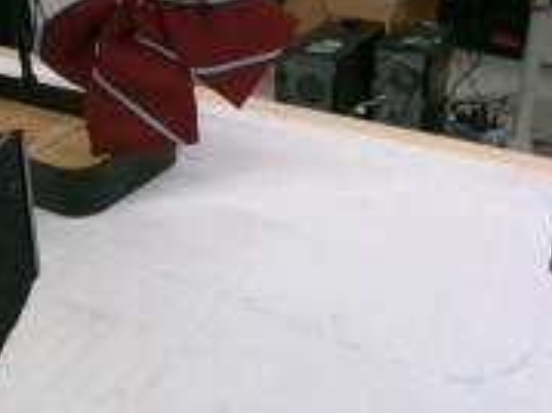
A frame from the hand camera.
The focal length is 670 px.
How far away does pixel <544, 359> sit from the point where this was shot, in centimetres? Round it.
about 28 cm
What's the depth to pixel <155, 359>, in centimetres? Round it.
about 27 cm
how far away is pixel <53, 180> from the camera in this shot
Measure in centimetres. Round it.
about 35 cm
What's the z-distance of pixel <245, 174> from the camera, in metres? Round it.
about 0.41 m
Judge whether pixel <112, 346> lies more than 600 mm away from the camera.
no
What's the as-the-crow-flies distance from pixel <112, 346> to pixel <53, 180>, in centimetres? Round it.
about 12 cm
